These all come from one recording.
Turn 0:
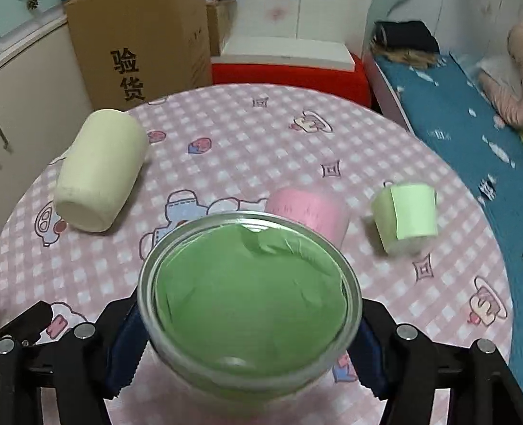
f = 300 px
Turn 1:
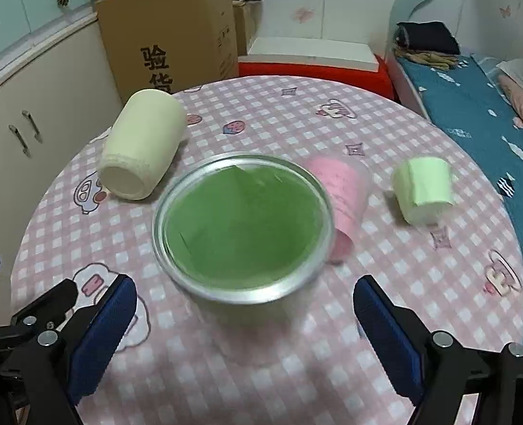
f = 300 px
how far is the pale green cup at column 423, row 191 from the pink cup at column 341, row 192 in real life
about 0.079 m
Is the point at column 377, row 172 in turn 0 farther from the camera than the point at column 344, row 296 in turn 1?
yes
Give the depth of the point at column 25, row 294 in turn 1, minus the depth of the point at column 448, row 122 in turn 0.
-0.671 m
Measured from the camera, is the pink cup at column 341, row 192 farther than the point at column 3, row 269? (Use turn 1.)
no
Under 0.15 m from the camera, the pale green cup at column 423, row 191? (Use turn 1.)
no
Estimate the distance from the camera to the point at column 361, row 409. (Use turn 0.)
about 0.168 m
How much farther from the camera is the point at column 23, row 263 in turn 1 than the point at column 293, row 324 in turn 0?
0.153 m
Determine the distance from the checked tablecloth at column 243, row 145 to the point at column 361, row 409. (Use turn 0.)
about 0.290 m
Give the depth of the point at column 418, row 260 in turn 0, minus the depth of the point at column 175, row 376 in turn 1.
0.060 m
